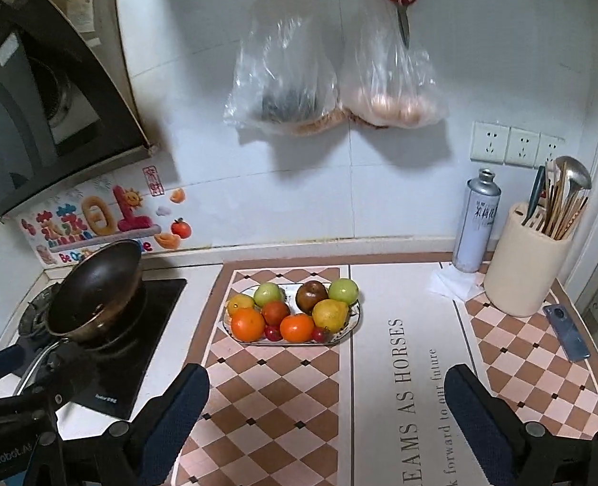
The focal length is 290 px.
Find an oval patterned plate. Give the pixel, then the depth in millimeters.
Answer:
(357, 315), 533 millimeters

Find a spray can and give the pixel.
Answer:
[475,220]

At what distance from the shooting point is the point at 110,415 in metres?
0.421

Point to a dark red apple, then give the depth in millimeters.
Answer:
(312, 295), 546 millimeters

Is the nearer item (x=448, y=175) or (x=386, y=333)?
(x=386, y=333)

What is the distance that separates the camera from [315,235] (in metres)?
0.710

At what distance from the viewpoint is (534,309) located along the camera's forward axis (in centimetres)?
45.5

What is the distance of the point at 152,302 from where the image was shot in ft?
2.232

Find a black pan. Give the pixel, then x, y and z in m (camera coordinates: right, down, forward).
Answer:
[97, 287], at (-0.546, 0.098, 0.647)

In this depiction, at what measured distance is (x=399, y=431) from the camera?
1.167 ft

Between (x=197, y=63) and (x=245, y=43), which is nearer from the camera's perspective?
(x=245, y=43)

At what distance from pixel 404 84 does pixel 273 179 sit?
0.341 metres

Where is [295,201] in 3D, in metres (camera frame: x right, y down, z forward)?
(-0.008, -0.094, 0.660)

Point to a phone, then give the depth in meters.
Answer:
[565,331], 0.404 meters

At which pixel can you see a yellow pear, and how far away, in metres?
(330, 315), 0.496 metres

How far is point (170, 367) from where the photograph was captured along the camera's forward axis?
1.692 ft

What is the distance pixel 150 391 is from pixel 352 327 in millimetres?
421

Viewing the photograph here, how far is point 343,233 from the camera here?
698 mm

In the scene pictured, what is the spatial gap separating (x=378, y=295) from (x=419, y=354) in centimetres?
16.8

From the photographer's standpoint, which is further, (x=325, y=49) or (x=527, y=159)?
(x=527, y=159)

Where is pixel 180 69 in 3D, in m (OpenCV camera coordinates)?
(-0.245, -0.361, 0.489)

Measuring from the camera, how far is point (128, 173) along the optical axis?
64.0cm

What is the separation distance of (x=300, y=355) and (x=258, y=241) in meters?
0.329
